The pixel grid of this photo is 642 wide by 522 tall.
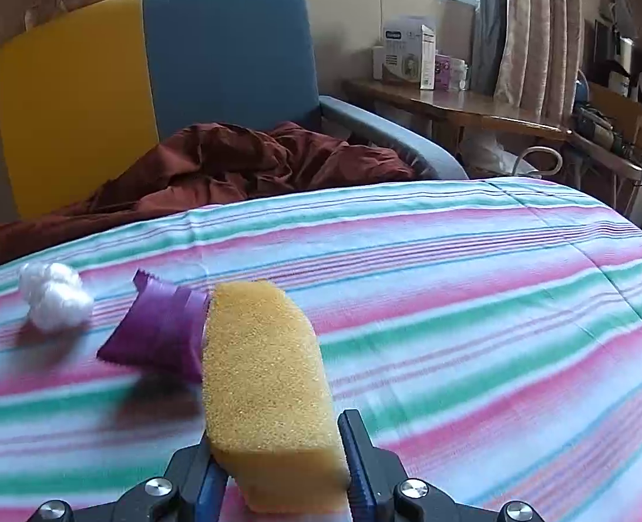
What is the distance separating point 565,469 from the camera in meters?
0.12

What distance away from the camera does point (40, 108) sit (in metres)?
0.58

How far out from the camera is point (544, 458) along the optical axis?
125 millimetres

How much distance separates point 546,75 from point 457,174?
1.11 metres

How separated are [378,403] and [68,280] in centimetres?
19.0

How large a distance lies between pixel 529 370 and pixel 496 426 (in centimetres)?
4.7

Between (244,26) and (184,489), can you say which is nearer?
(184,489)

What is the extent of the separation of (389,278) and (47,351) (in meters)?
0.22

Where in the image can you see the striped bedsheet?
(491, 336)

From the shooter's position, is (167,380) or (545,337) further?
(545,337)

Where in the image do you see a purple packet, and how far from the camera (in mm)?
(162, 327), 151 mm

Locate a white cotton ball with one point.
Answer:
(54, 295)

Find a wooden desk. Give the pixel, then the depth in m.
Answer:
(450,104), 0.775 m

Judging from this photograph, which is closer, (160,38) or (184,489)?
(184,489)

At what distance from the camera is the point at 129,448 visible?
0.13m

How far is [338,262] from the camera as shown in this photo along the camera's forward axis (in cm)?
24.5

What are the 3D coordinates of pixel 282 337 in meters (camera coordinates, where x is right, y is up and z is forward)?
(-0.011, -0.022, 0.105)

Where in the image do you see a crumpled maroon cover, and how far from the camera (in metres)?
[215,166], 0.462 metres

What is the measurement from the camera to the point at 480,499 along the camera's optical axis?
112 millimetres

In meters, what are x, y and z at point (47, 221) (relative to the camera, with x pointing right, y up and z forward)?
(-0.271, 0.053, 0.290)

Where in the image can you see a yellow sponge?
(265,377)

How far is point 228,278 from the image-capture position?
0.745 feet

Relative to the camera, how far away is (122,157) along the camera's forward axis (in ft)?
2.27
